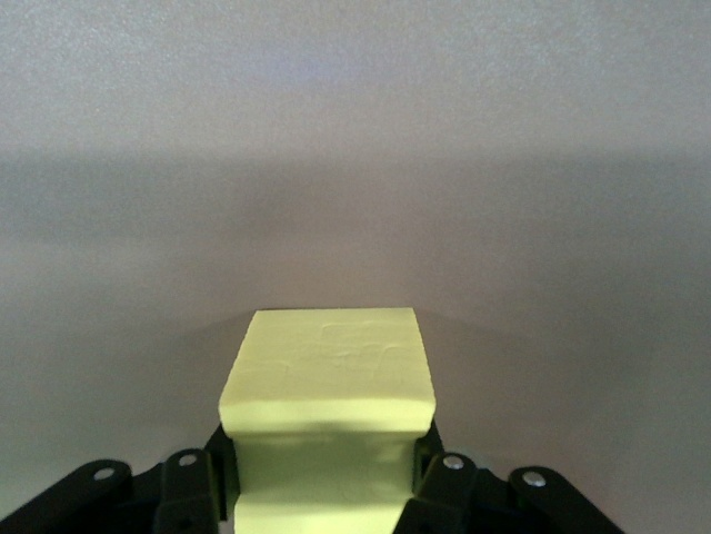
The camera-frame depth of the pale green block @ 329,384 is 0.127m.
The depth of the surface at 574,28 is 0.137m.
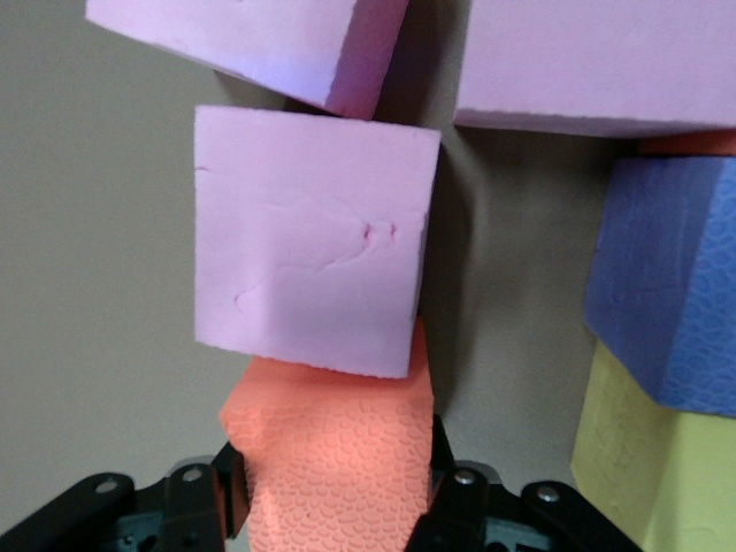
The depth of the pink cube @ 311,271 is 0.112m.
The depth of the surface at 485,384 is 0.175m.
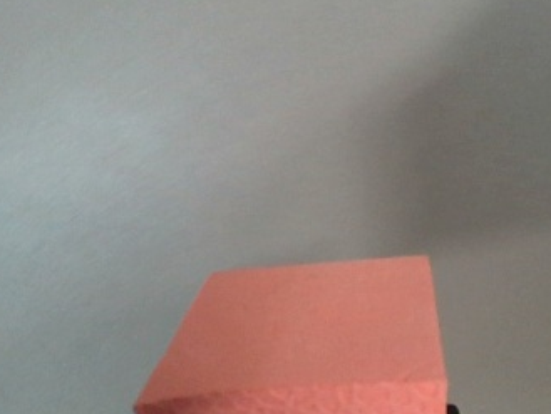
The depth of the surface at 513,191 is 0.264m.
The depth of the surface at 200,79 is 0.264m.
